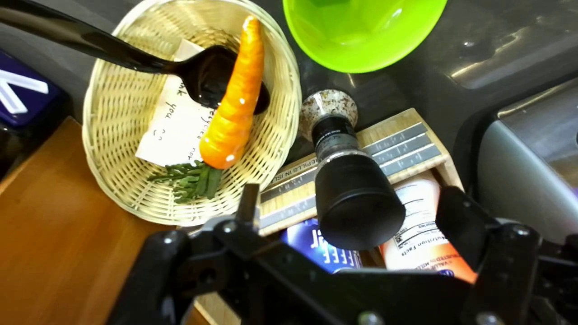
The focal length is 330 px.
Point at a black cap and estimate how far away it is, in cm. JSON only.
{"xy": [356, 203], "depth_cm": 21.2}
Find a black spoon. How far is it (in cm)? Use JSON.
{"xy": [130, 54], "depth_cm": 23.3}
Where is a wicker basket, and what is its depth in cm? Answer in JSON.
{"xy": [112, 167], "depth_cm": 31.3}
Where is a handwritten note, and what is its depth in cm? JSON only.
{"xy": [167, 131], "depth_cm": 32.3}
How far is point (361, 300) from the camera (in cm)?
7.5
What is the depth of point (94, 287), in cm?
26.3
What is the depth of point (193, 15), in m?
0.246
